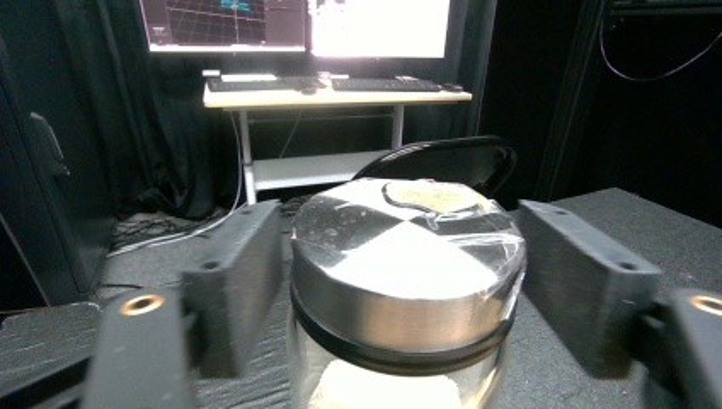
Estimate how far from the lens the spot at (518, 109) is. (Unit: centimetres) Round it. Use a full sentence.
From where the picture was taken, the spot at (518, 109) is about 125 centimetres away.
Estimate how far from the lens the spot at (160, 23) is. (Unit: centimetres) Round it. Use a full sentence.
From where the picture was taken, the spot at (160, 23) is about 153 centimetres away.
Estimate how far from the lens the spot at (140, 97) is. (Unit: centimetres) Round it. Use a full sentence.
From where the picture was taken, the spot at (140, 97) is about 178 centimetres away.
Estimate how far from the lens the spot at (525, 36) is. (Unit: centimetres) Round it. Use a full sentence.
From where the picture was taken, the spot at (525, 36) is about 116 centimetres away.
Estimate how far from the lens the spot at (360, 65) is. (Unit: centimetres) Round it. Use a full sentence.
From where the picture was taken, the spot at (360, 65) is about 197 centimetres away.
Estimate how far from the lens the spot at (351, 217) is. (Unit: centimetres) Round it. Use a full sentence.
From where the picture was taken, the spot at (351, 217) is about 9 centimetres away.
